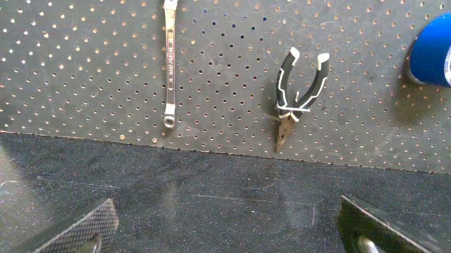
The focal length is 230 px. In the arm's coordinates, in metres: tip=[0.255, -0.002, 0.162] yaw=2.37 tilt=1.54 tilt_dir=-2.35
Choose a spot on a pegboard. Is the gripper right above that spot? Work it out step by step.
Pegboard: at (83, 53)
Spot straight below the gripper: below the picture
Offset right in the picture ≈ -0.205 m
Offset up in the picture ≈ 0.243 m
Picture right, in the arm's axes = (cos(yaw), sin(yaw)) = (cos(2.37), sin(2.37)) = (-0.717, 0.697)
Picture up, in the arm's axes = (-sin(yaw), cos(yaw)) = (-0.697, -0.717)
Move = offset right × picture right + offset up × picture up = -0.205 × (-0.717, 0.697) + 0.243 × (-0.697, -0.717) = (-0.022, -0.317) m
New position = tip + move = (0.255, -0.002) + (-0.022, -0.317) = (0.233, -0.319) m
Distance to move = √((-0.022)² + (-0.317)²) = 0.318 m
Lined up (within 0.02 m)? 0.318 ≥ 0.02, so no
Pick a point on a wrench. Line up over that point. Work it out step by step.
Wrench: at (171, 27)
Spot straight below the gripper: below the picture
Offset right in the picture ≈ -0.084 m
Offset up in the picture ≈ 0.244 m
Picture right, in the arm's axes = (cos(yaw), sin(yaw)) = (cos(2.37), sin(2.37)) = (-0.717, 0.697)
Picture up, in the arm's axes = (-sin(yaw), cos(yaw)) = (-0.697, -0.717)
Move = offset right × picture right + offset up × picture up = -0.084 × (-0.717, 0.697) + 0.244 × (-0.697, -0.717) = (-0.110, -0.233) m
New position = tip + move = (0.255, -0.002) + (-0.110, -0.233) = (0.145, -0.235) m
Distance to move = √((-0.110)² + (-0.233)²) = 0.258 m
Lined up already (within 0.02 m)? 0.258 ≥ 0.02, so no
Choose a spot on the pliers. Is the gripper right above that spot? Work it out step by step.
Pliers: at (292, 108)
Spot straight below the gripper: below the picture
Offset right in the picture ≈ 0.089 m
Offset up in the picture ≈ 0.221 m
Picture right, in the arm's axes = (cos(yaw), sin(yaw)) = (cos(2.37), sin(2.37)) = (-0.717, 0.697)
Picture up, in the arm's axes = (-sin(yaw), cos(yaw)) = (-0.697, -0.717)
Move = offset right × picture right + offset up × picture up = 0.089 × (-0.717, 0.697) + 0.221 × (-0.697, -0.717) = (-0.218, -0.096) m
New position = tip + move = (0.255, -0.002) + (-0.218, -0.096) = (0.037, -0.098) m
Distance to move = √((-0.218)² + (-0.096)²) = 0.238 m
Lined up (within 0.02 m)? 0.238 ≥ 0.02, so no
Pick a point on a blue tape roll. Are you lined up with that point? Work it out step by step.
Blue tape roll: at (430, 62)
Spot straight below the gripper: below the picture
Offset right in the picture ≈ 0.249 m
Offset up in the picture ≈ 0.241 m
Picture right, in the arm's axes = (cos(yaw), sin(yaw)) = (cos(2.37), sin(2.37)) = (-0.717, 0.697)
Picture up, in the arm's axes = (-sin(yaw), cos(yaw)) = (-0.697, -0.717)
Move = offset right × picture right + offset up × picture up = 0.249 × (-0.717, 0.697) + 0.241 × (-0.697, -0.717) = (-0.347, 0.001) m
New position = tip + move = (0.255, -0.002) + (-0.347, 0.001) = (-0.092, -0.001) m
Distance to move = √((-0.347)² + 0.001²) = 0.347 m
Lined up (within 0.02 m)? 0.347 ≥ 0.02, so no
